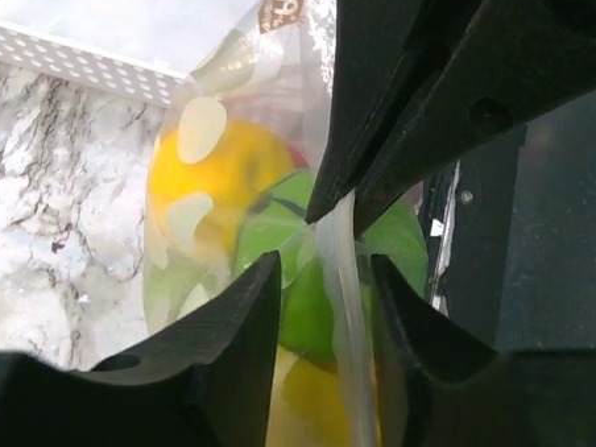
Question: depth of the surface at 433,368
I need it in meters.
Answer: 0.07 m

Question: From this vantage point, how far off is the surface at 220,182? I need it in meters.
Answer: 0.21 m

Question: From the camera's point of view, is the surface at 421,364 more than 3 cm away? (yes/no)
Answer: yes

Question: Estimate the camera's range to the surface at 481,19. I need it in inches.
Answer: 3 in

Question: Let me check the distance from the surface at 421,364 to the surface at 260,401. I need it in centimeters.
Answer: 4 cm

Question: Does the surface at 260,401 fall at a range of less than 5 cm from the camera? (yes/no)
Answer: no

